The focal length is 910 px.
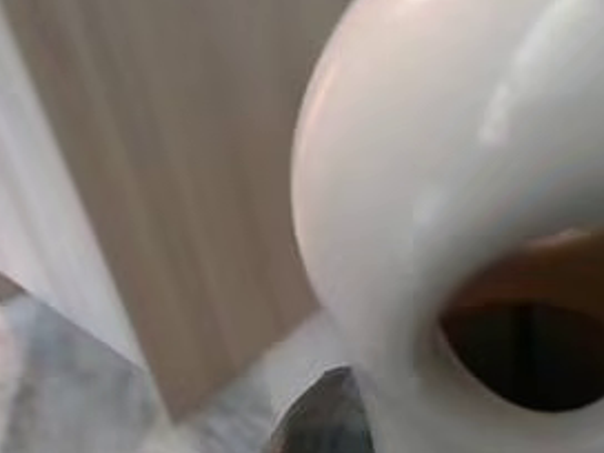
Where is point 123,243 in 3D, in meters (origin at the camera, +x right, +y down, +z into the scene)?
(-0.181, 0.020, 0.968)

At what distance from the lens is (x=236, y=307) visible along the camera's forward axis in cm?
111.6

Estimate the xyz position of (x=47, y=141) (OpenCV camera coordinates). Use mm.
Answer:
(-233, -76, 897)

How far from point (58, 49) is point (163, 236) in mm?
224

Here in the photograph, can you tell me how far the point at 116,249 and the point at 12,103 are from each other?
0.170 meters

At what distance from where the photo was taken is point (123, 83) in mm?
914

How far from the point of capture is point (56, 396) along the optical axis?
118.3 cm

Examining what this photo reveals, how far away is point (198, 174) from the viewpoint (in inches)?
39.66

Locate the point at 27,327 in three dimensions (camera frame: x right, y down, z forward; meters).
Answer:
(-0.373, 0.143, 1.295)

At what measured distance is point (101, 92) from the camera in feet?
2.966

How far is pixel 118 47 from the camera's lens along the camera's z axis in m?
0.901

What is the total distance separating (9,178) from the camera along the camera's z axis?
1022mm

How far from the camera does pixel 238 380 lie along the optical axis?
1.153m

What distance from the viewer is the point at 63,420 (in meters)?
1.149
